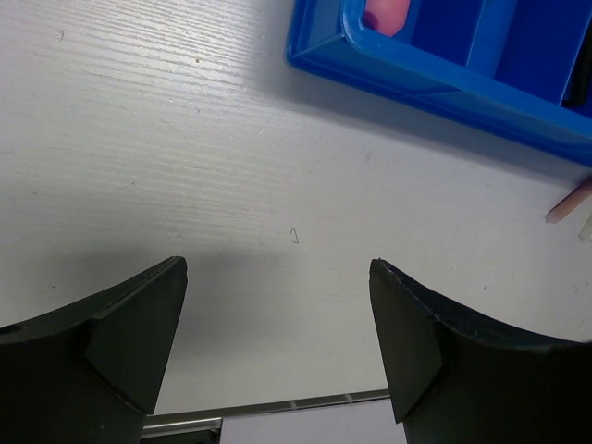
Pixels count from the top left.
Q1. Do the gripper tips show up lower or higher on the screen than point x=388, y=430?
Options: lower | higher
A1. higher

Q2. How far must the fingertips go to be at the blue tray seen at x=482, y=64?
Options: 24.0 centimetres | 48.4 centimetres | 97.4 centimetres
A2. 24.0 centimetres

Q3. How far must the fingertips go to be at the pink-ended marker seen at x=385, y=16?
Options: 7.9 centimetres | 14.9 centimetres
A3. 14.9 centimetres

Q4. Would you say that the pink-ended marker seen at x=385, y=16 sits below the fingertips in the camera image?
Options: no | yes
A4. no

